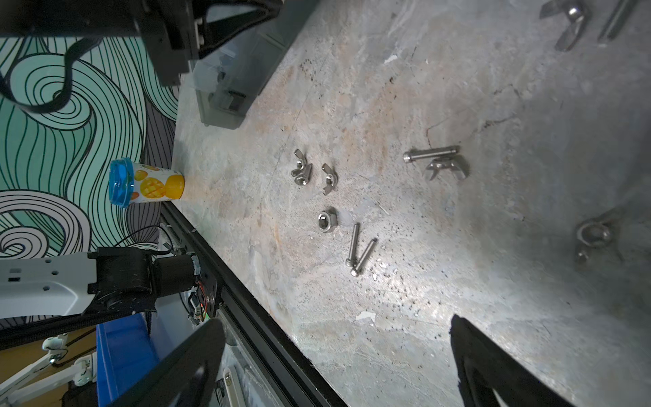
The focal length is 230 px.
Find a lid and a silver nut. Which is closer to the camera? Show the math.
Lid: pixel (120, 168), depth ≈ 43.9 cm
Silver nut: pixel (326, 218), depth ≈ 22.8 cm
Comparison: 22.8 < 43.9
Answer: silver nut
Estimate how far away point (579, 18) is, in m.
0.117
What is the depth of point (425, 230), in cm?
16.7
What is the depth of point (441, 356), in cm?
15.8
